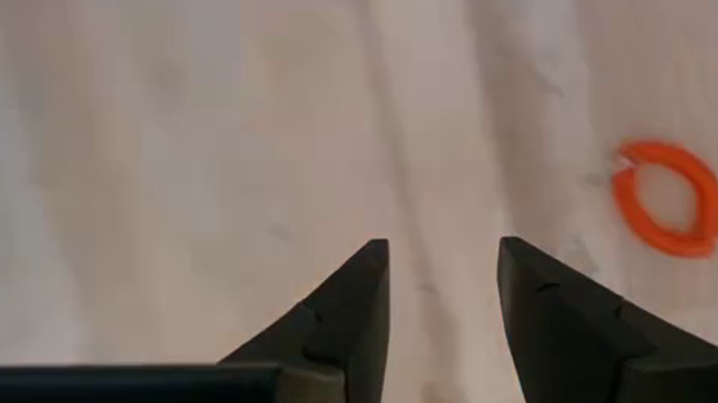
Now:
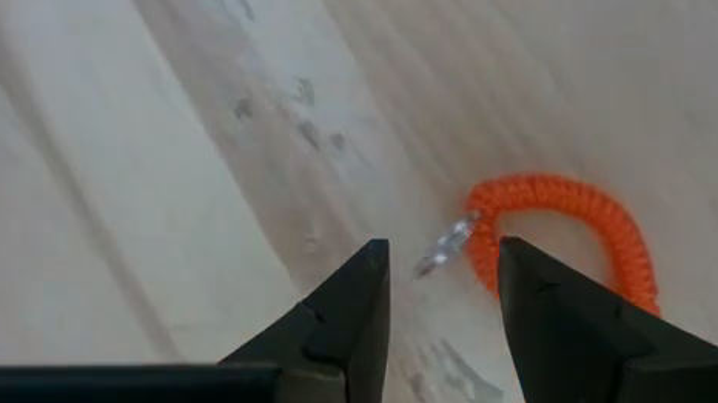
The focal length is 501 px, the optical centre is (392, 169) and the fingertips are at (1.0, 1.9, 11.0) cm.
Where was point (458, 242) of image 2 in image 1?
[609, 174]
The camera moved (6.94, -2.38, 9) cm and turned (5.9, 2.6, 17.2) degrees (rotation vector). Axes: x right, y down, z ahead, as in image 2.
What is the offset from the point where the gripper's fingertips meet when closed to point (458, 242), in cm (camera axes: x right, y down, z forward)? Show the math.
In image 1: (609, 174)
Lens distortion: small
Without the rotation = (609, 174) rotated by (-5.9, -2.6, -17.2) degrees = (582, 164)
Shift in x = 582 - 458 = 124 px
Pixels from centre = 582 - 392 = 190 px
Depth = (focal length * move right - pixels from centre * move ahead) / shift = (501 * 6.94 - 190 * 9) / 124 = (3476.94 - 1710) / 124 = 1766.94 / 124 = 14.2 cm
Right of the camera = (x - centre x) * depth / focal length = (458 - 392) * 14.2 / 501 = 1.9 cm
Down from the camera = (y - centre y) * depth / focal length = (242 - 169) * 14.2 / 501 = 2.1 cm
From the fingertips = (right, down, depth) - fingertips = (1.9, 2.1, 14.2) - (1.0, 1.9, 11.0) = (0.9, 0.2, 3.2) cm
Would the fingertips close on that exact spot? no
